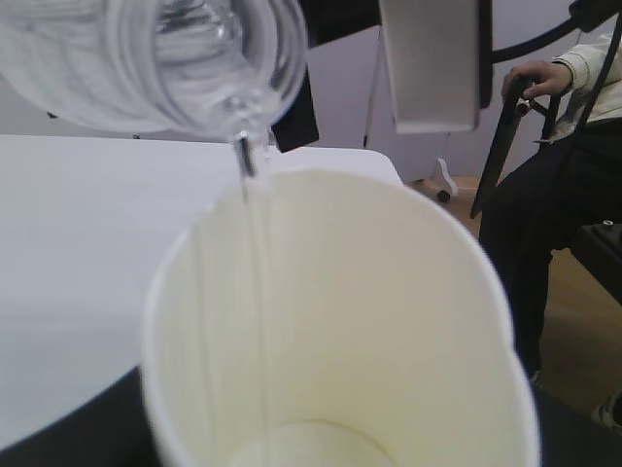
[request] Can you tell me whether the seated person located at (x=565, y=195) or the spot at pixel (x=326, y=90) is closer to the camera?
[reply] Closer: the seated person located at (x=565, y=195)
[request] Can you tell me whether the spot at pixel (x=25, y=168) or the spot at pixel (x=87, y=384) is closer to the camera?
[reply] Closer: the spot at pixel (x=87, y=384)
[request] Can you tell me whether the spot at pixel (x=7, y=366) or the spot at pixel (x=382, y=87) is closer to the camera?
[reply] Closer: the spot at pixel (x=7, y=366)
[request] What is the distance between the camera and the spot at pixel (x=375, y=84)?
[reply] 1.480 meters from the camera.
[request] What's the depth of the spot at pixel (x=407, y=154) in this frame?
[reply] 1.644 meters from the camera.
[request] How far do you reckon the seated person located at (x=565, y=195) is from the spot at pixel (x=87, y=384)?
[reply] ~0.738 meters
